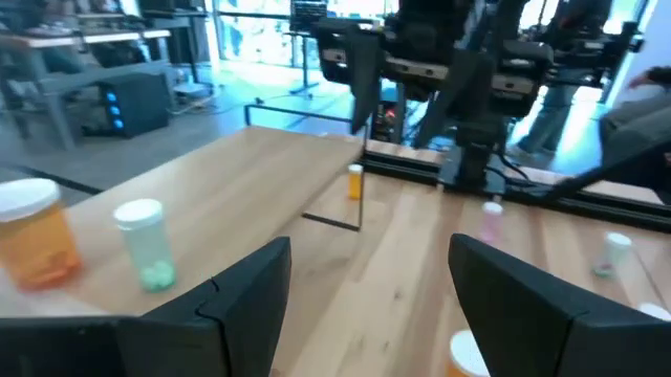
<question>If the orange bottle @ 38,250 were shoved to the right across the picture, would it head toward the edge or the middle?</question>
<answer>the middle</answer>
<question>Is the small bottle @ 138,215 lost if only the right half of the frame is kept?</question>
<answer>yes</answer>
